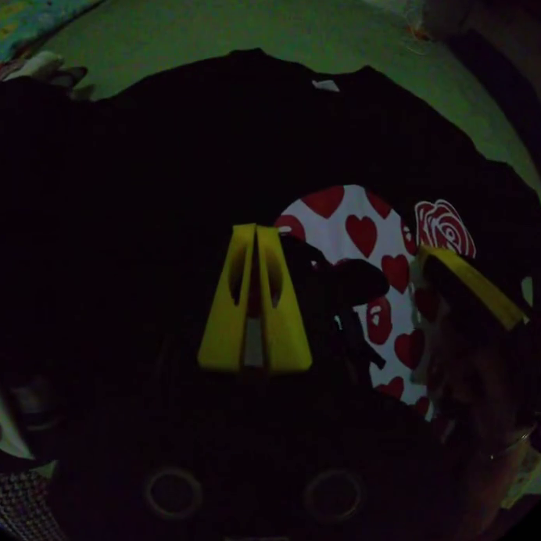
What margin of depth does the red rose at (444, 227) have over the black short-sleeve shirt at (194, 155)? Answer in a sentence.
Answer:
The depth of the red rose at (444, 227) minus the depth of the black short-sleeve shirt at (194, 155) comes out to 2.6 in.
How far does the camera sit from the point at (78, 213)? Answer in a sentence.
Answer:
The point at (78, 213) sits 8.6 in from the camera.
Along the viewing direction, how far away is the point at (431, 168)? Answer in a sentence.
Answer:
From where the picture was taken, the point at (431, 168) is about 13.4 in away.
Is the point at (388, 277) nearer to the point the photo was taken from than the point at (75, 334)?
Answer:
no
